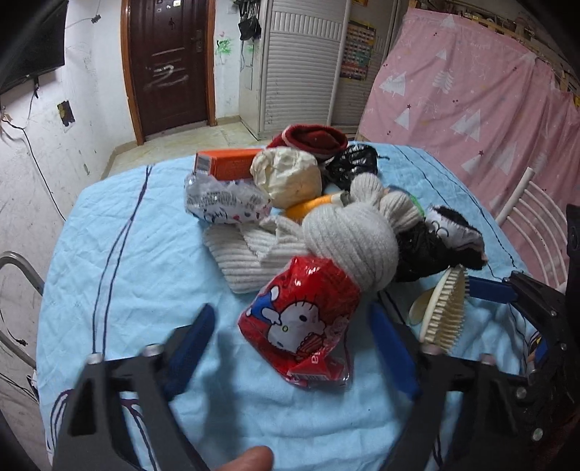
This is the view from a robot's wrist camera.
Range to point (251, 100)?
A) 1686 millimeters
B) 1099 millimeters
A
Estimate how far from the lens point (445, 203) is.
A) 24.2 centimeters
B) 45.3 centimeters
A
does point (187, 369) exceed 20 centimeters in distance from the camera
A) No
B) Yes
A
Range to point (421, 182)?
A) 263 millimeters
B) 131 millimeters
A
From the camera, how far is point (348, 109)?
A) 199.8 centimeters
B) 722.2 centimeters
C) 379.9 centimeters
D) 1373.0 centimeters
A
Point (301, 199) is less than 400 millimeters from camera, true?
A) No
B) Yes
B
